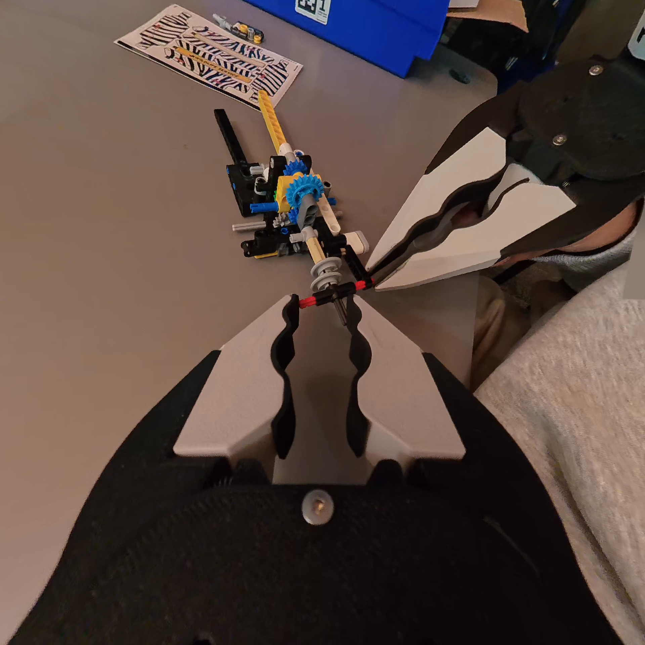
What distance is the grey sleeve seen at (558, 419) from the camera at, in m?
0.132
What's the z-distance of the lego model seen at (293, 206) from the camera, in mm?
154
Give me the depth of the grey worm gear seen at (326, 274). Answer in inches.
5.8
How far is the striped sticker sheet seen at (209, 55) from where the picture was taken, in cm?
27.0
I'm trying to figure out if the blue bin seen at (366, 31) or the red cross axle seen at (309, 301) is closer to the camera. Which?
red cross axle
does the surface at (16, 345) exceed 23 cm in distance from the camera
no
